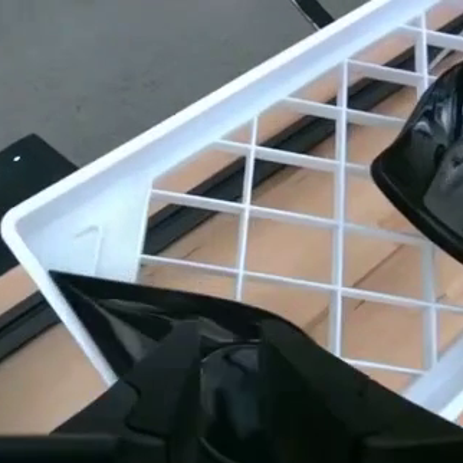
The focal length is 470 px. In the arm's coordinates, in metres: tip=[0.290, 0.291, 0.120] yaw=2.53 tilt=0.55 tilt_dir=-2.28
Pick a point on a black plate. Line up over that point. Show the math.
Black plate: pixel (229, 417)
Where the gripper would land: (222, 347)
Offset right in the image ≈ 0.002 m
Offset up in the image ≈ -0.018 m
Image right, in the arm's axes = (cos(yaw), sin(yaw)) = (cos(2.53), sin(2.53)) = (-0.819, 0.574)
Image up, in the arm's axes = (-sin(yaw), cos(yaw)) = (-0.574, -0.819)
Move = offset right × image right + offset up × image up = 0.002 × (-0.819, 0.574) + (-0.018) × (-0.574, -0.819) = (0.009, 0.016) m
Target = tip + move = (0.290, 0.291) + (0.009, 0.016) = (0.299, 0.307) m
Distance to move = √(0.009² + 0.016²) = 0.018 m
Lined up to begin with (within 0.02 m)? 0.018 < 0.02, so yes
